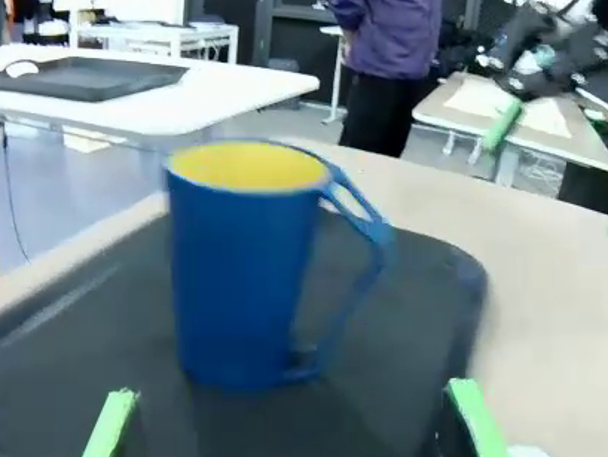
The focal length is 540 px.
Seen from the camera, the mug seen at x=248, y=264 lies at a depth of 23.5 centimeters.
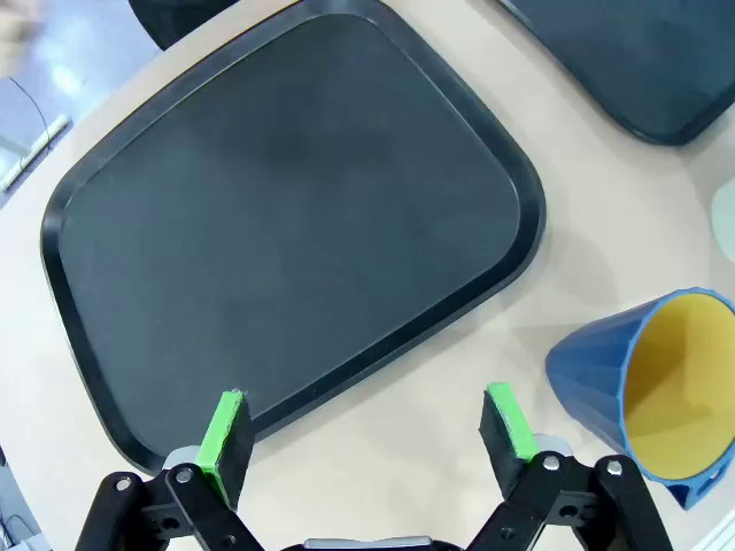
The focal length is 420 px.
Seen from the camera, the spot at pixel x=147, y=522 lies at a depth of 8.4 centimeters.
